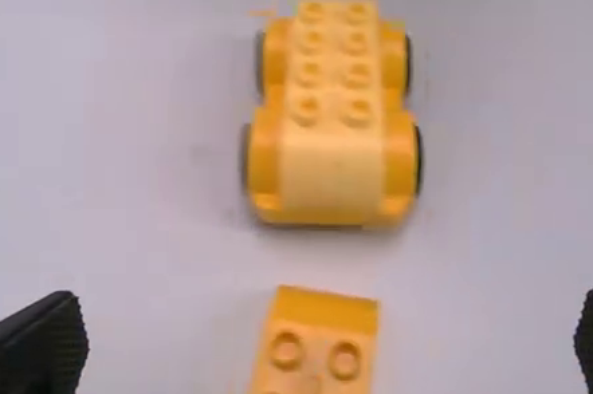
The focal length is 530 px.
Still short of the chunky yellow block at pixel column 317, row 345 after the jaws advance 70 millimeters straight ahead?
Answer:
nope
